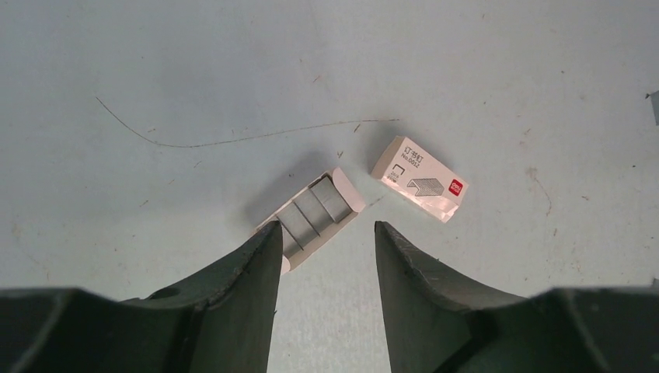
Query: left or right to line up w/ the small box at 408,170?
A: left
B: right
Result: B
